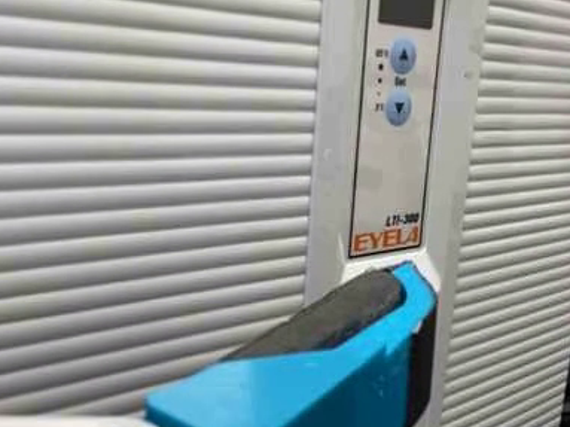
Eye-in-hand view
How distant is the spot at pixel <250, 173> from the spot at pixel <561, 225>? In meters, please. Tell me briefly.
Best guess: 0.178 m.
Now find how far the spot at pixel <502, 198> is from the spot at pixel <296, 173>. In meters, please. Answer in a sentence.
The distance is about 0.110 m.
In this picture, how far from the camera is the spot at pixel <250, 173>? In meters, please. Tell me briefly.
Depth: 0.213 m.
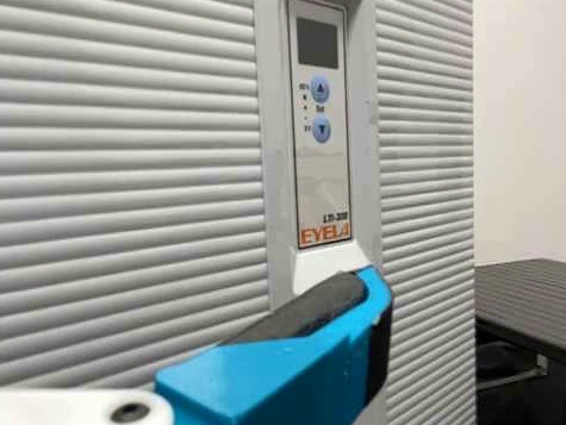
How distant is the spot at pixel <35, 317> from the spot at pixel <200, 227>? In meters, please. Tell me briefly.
Best guess: 0.065 m.
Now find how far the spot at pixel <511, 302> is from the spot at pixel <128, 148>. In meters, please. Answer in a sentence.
The distance is about 0.380 m.
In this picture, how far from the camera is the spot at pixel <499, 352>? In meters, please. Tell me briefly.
Depth: 0.649 m.
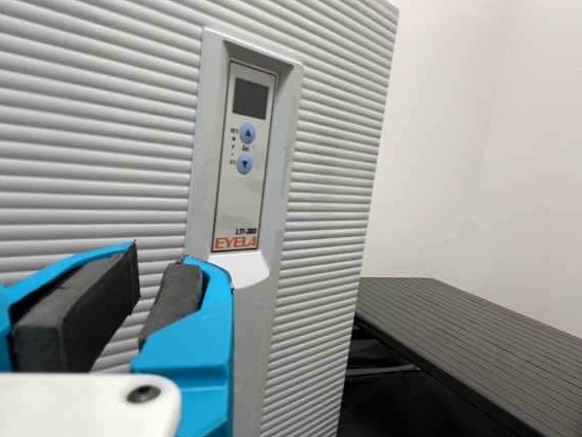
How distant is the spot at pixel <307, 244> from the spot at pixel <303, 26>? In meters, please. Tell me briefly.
Best guess: 0.148 m.
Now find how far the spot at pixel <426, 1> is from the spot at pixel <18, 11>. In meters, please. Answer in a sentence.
The distance is about 0.659 m.
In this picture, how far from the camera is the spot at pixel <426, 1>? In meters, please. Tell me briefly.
Depth: 0.717 m.
